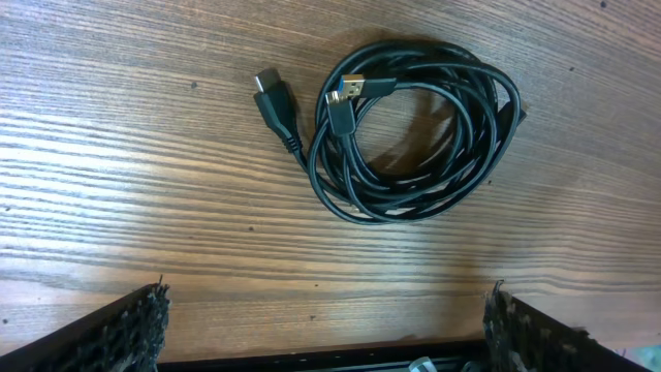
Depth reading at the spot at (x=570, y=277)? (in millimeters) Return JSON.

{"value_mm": 407}

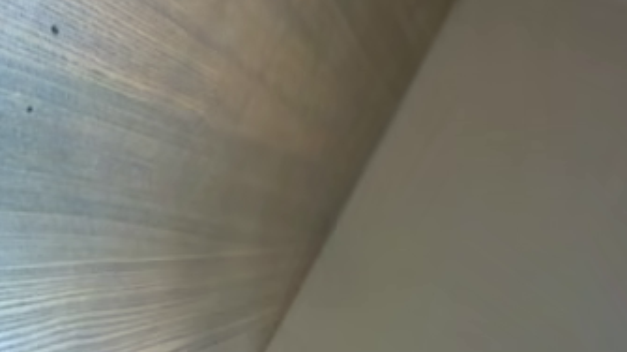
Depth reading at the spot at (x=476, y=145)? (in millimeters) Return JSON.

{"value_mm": 900}

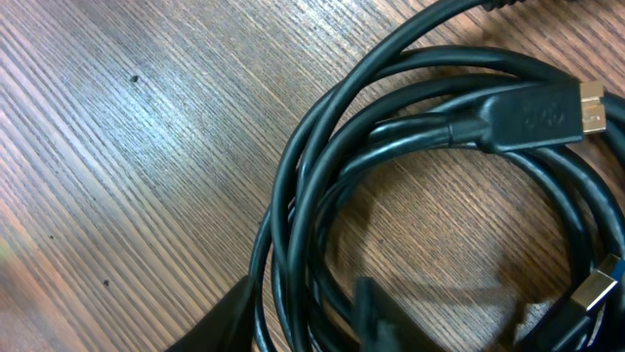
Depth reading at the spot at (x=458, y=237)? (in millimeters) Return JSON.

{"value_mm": 109}

